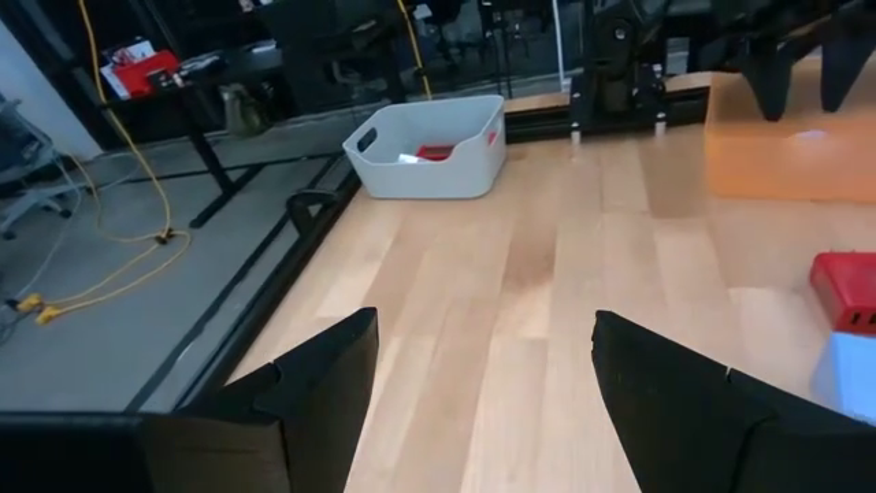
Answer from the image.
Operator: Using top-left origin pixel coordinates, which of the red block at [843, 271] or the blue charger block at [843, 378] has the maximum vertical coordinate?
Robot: the blue charger block
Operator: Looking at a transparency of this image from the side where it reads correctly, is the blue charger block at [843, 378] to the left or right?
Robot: right
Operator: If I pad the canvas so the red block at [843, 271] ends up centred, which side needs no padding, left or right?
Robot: left
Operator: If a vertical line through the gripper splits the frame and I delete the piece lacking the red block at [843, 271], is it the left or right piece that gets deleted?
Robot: left
